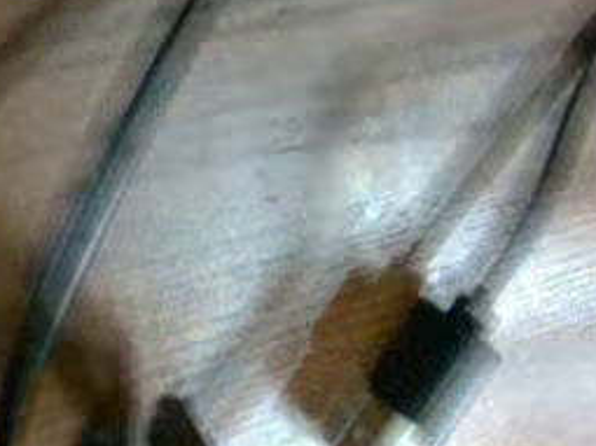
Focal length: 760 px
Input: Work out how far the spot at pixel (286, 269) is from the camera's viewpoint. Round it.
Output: 11 centimetres
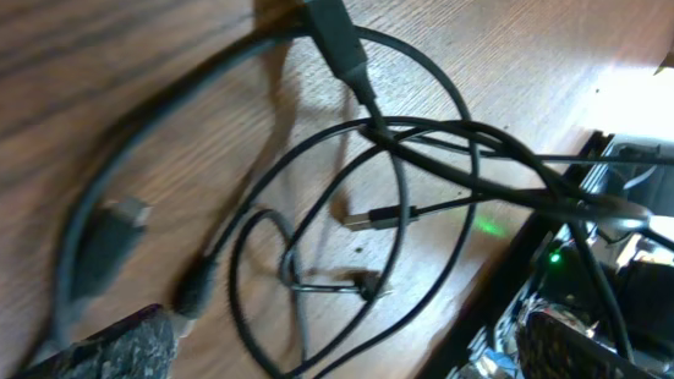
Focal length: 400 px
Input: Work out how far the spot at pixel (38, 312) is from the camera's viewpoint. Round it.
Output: 11 centimetres
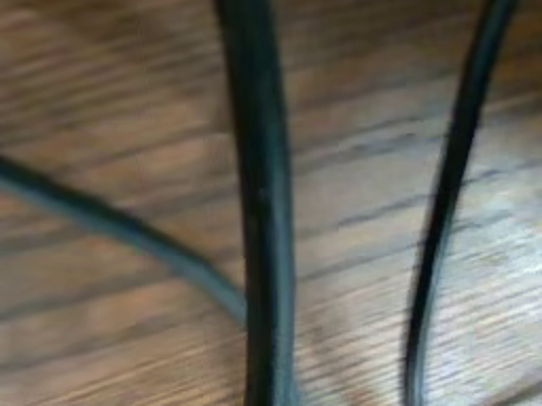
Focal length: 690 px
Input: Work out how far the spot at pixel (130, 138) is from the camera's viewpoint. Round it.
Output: 10 centimetres
